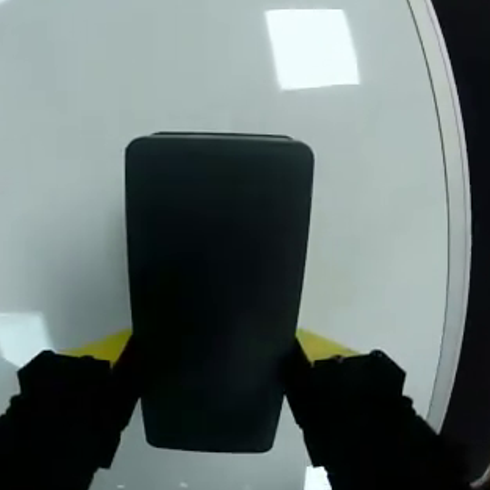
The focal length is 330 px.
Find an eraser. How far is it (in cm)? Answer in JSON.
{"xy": [216, 288], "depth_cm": 9.2}
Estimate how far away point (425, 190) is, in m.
0.135
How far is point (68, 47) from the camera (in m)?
0.135
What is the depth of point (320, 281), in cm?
14.2
